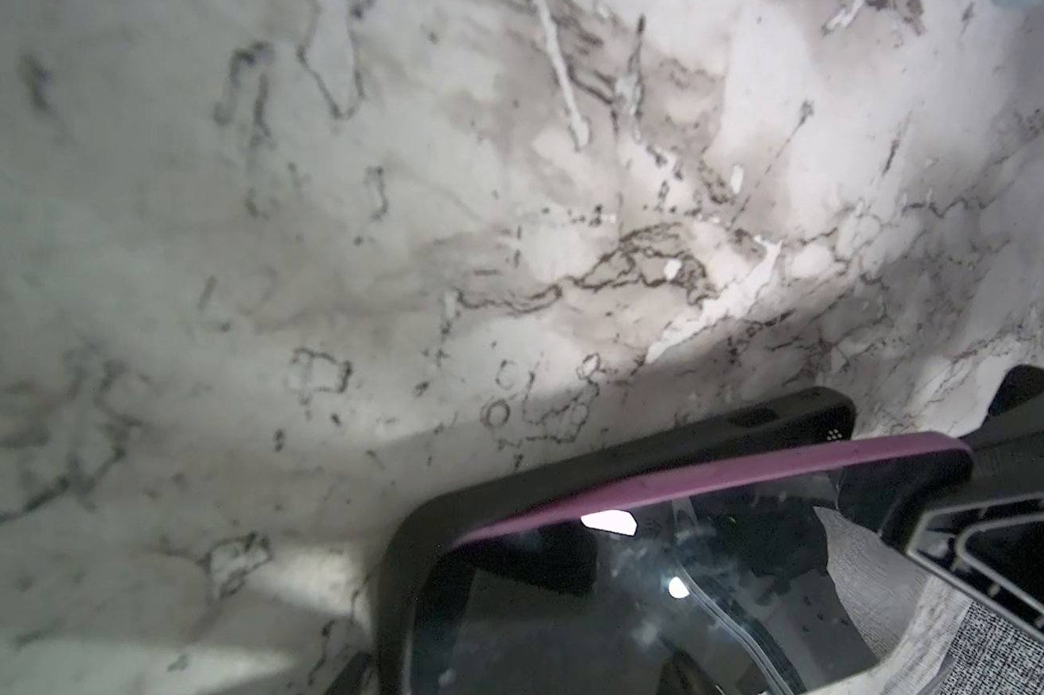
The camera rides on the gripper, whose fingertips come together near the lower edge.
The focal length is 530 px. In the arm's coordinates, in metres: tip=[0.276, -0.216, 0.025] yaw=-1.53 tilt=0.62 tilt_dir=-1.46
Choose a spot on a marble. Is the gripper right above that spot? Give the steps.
Marble: at (255, 216)
Going straight down, the gripper lands at: (503, 678)
Error right in the picture ≈ -0.024 m
Error up in the picture ≈ 0.076 m
Picture right, in the arm's axes = (cos(yaw), sin(yaw)) = (cos(-1.53), sin(-1.53)) = (0.041, -0.999)
Picture up, in the arm's axes = (-sin(yaw), cos(yaw)) = (0.999, 0.041)
Move = error right * picture right + error up * picture up = -0.024 * (0.041, -0.999) + 0.076 * (0.999, 0.041) = (0.075, 0.027) m
New position = tip + move = (0.276, -0.216) + (0.075, 0.027) = (0.351, -0.189) m
Distance to move = sqrt(0.075^2 + 0.027^2) = 0.080 m
Lined up (within 0.02 m)? 0.080 >= 0.02, so no
